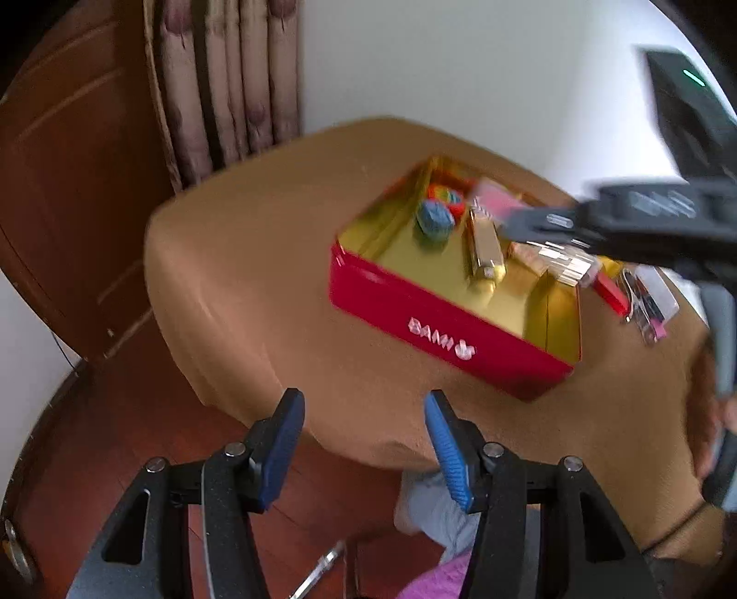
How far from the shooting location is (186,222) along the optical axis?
286 mm

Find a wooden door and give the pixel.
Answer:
(69, 184)

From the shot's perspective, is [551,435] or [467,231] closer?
[551,435]

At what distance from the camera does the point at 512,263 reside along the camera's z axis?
286 millimetres

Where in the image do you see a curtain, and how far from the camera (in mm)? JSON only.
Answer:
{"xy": [221, 92], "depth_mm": 466}

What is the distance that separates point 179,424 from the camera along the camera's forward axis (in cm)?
66.6

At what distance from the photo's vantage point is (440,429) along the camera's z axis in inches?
3.66

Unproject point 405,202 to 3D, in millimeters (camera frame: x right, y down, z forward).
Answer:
(45, -121, 297)

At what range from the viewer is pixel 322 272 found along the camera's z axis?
25.3 centimetres

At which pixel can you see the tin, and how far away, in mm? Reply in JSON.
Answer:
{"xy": [442, 332], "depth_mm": 188}

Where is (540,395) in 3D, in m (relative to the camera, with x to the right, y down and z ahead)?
(0.136, 0.064, 0.182)

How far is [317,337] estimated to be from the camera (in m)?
0.216

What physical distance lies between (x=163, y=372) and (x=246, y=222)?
2.467ft

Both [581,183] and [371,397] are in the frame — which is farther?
[581,183]

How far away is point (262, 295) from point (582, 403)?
1.027 ft

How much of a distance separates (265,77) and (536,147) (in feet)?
2.251

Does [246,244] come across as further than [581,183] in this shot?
No

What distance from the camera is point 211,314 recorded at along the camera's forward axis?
10.17 inches

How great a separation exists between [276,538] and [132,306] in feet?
2.877

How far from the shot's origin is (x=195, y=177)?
593 millimetres
